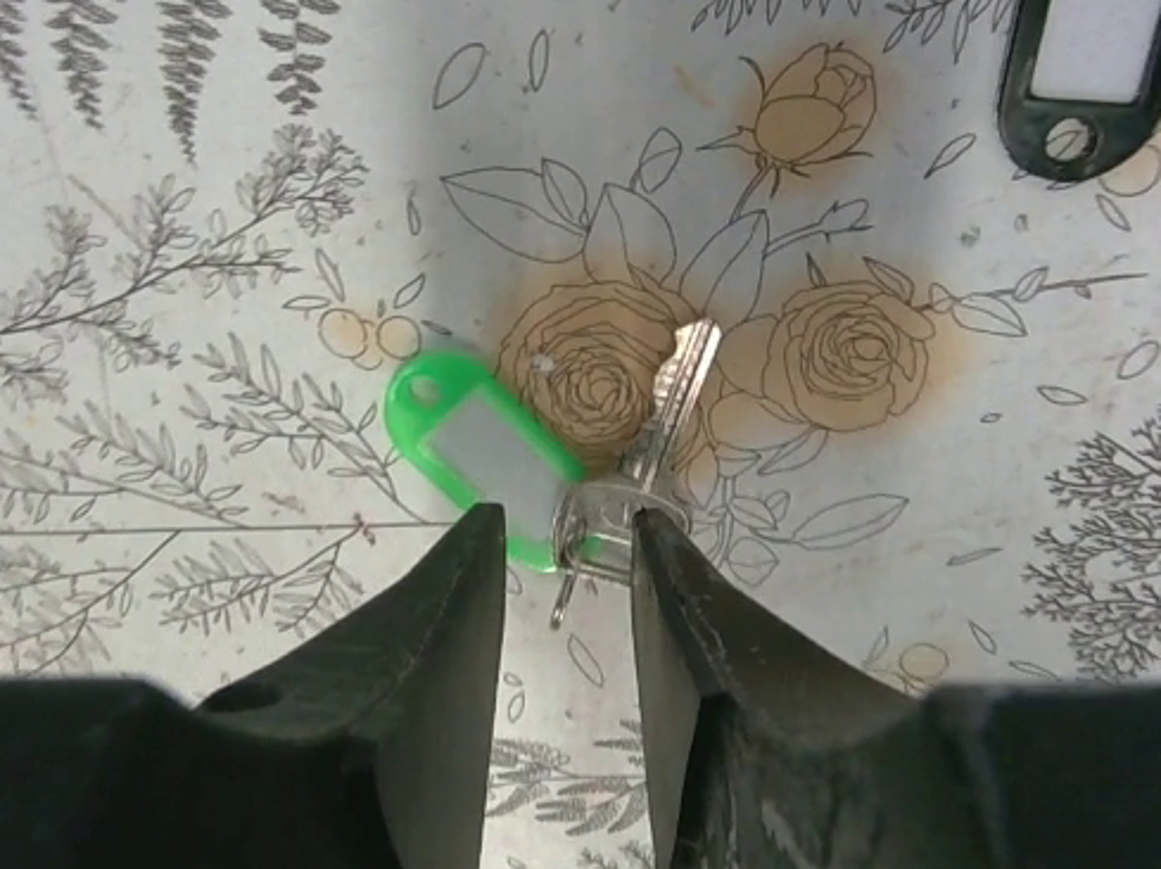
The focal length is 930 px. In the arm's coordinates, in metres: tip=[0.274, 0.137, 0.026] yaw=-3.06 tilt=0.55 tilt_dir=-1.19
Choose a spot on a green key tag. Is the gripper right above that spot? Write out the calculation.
Green key tag: pixel (464, 433)
Where the gripper would land: (587, 480)
Gap right in the image ≈ -0.022 m
Gap up in the image ≈ 0.008 m
Image right, in the arm's axes = (cos(yaw), sin(yaw)) = (cos(-3.06), sin(-3.06)) = (-0.997, -0.082)
Image up, in the arm's axes = (-sin(yaw), cos(yaw)) = (0.082, -0.997)
Move = gap right × image right + gap up × image up = -0.022 × (-0.997, -0.082) + 0.008 × (0.082, -0.997) = (0.023, -0.006) m
New position = tip + move = (0.274, 0.137) + (0.023, -0.006) = (0.297, 0.131) m
Length of the move = √(0.023² + (-0.006)²) = 0.024 m
Lined up (within 0.02 m)? 0.024 ≥ 0.02, so no
